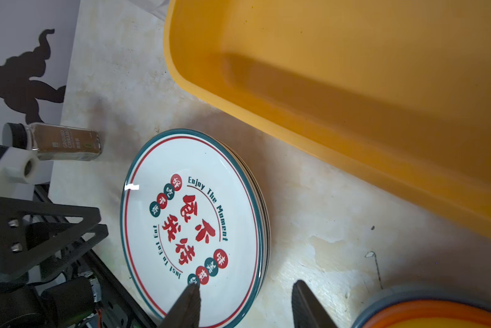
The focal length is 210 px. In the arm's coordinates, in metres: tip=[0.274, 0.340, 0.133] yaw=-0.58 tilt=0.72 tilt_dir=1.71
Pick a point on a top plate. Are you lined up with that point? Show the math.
Top plate: at (190, 221)
Going straight down, the gripper lands at: (305, 236)
Error right in the image ≈ -0.126 m
Error up in the image ≈ 0.007 m
Image right, in the arm's axes = (cos(yaw), sin(yaw)) = (cos(-0.58), sin(-0.58)) = (0.836, -0.548)
Image up, in the arm's axes = (-sin(yaw), cos(yaw)) = (0.548, 0.836)
Move = error right × image right + error up × image up = -0.126 × (0.836, -0.548) + 0.007 × (0.548, 0.836) = (-0.101, 0.075) m
Goal = tip + move = (0.274, 0.340) + (-0.101, 0.075) = (0.173, 0.415) m
Length of the move = √((-0.101)² + 0.075²) = 0.126 m
Lined up (within 0.02 m)? 0.126 ≥ 0.02, so no
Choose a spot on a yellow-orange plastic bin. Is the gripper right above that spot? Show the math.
Yellow-orange plastic bin: at (406, 88)
Going straight down, the gripper lands at: (305, 236)
Error right in the image ≈ 0.080 m
Error up in the image ≈ 0.113 m
Image right, in the arm's axes = (cos(yaw), sin(yaw)) = (cos(-0.58), sin(-0.58)) = (0.836, -0.548)
Image up, in the arm's axes = (-sin(yaw), cos(yaw)) = (0.548, 0.836)
Move = error right × image right + error up × image up = 0.080 × (0.836, -0.548) + 0.113 × (0.548, 0.836) = (0.129, 0.051) m
Goal = tip + move = (0.274, 0.340) + (0.129, 0.051) = (0.403, 0.391) m
Length of the move = √(0.129² + 0.051²) = 0.139 m
Lined up (within 0.02 m)? 0.139 ≥ 0.02, so no
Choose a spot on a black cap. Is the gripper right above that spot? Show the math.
Black cap: at (13, 131)
Going straight down, the gripper lands at: (305, 236)
Error right in the image ≈ -0.348 m
Error up in the image ≈ 0.113 m
Image right, in the arm's axes = (cos(yaw), sin(yaw)) = (cos(-0.58), sin(-0.58)) = (0.836, -0.548)
Image up, in the arm's axes = (-sin(yaw), cos(yaw)) = (0.548, 0.836)
Move = error right × image right + error up × image up = -0.348 × (0.836, -0.548) + 0.113 × (0.548, 0.836) = (-0.229, 0.285) m
Goal = tip + move = (0.274, 0.340) + (-0.229, 0.285) = (0.045, 0.625) m
Length of the move = √((-0.229)² + 0.285²) = 0.366 m
Lined up (within 0.02 m)? 0.366 ≥ 0.02, so no
